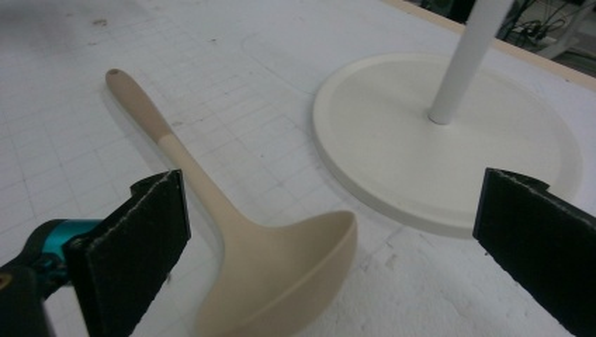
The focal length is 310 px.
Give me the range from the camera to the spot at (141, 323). 15.9 cm
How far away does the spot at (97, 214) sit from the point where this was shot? 20.1 cm
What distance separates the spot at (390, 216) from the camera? 20.1 cm
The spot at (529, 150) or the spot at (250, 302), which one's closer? The spot at (250, 302)
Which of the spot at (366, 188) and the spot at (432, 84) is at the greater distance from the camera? The spot at (432, 84)
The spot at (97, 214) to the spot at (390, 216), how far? 19.4 cm
